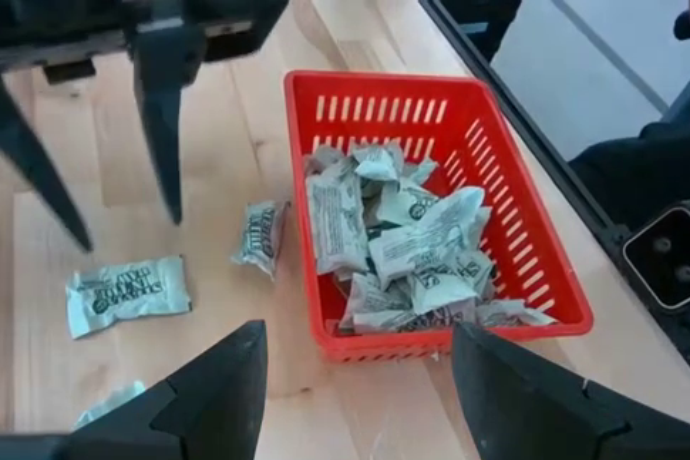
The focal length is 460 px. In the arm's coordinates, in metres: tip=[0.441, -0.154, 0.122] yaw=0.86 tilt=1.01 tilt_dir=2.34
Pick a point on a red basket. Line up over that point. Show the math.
Red basket: pixel (349, 107)
Where the gripper would land: (308, 458)
Gap right in the picture ≈ 0.013 m
Gap up in the picture ≈ 0.168 m
Picture right, in the arm's axes = (cos(yaw), sin(yaw)) = (cos(0.86), sin(0.86)) = (0.652, 0.758)
Picture up, in the arm's axes = (-sin(yaw), cos(yaw)) = (-0.758, 0.652)
Move = gap right * picture right + gap up * picture up = 0.013 * (0.652, 0.758) + 0.168 * (-0.758, 0.652) = (-0.119, 0.119) m
New position = tip + move = (0.441, -0.154) + (-0.119, 0.119) = (0.322, -0.035) m
Length of the move = sqrt((-0.119)^2 + 0.119^2) = 0.168 m
Already lined up (within 0.02 m)? 0.168 >= 0.02, so no
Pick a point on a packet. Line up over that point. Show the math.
Packet: pixel (131, 291)
Where the gripper would land: (308, 458)
Gap right in the picture ≈ -0.087 m
Gap up in the picture ≈ 0.070 m
Picture right, in the arm's axes = (cos(yaw), sin(yaw)) = (cos(0.86), sin(0.86)) = (0.652, 0.758)
Picture up, in the arm's axes = (-sin(yaw), cos(yaw)) = (-0.758, 0.652)
Move = gap right * picture right + gap up * picture up = -0.087 * (0.652, 0.758) + 0.070 * (-0.758, 0.652) = (-0.110, -0.020) m
New position = tip + move = (0.441, -0.154) + (-0.110, -0.020) = (0.331, -0.174) m
Length of the move = sqrt((-0.110)^2 + (-0.020)^2) = 0.112 m
Already lined up (within 0.02 m)? 0.112 >= 0.02, so no
